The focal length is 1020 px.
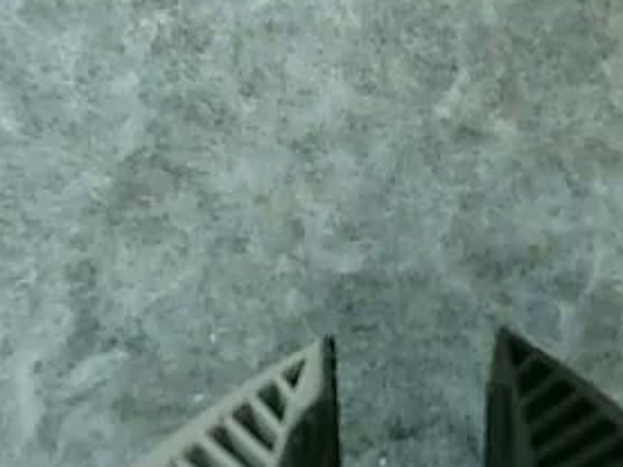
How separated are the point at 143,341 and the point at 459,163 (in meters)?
0.06

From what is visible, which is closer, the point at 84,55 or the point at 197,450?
the point at 197,450

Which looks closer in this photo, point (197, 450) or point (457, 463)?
point (197, 450)

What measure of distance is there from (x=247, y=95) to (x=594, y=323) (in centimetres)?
6.5

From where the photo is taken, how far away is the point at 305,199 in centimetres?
16.0

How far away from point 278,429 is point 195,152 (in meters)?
0.06

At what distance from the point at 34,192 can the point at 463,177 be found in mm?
65

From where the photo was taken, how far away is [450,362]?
15.2 centimetres

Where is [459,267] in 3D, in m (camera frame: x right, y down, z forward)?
(0.023, 0.005, 0.156)

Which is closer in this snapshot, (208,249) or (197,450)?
(197,450)

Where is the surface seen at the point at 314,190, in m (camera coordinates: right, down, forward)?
(0.001, -0.007, 0.160)

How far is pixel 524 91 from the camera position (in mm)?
162

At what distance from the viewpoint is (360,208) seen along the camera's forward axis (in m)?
0.16

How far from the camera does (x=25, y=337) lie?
0.514 ft

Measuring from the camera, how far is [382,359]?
0.502 ft

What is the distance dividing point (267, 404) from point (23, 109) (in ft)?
0.23

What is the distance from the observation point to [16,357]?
0.16m

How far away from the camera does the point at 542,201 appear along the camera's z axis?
158mm

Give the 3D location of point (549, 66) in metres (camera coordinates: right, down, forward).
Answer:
(0.039, -0.027, 0.163)

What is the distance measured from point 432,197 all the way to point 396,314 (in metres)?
0.02

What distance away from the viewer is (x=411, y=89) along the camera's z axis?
6.43 inches
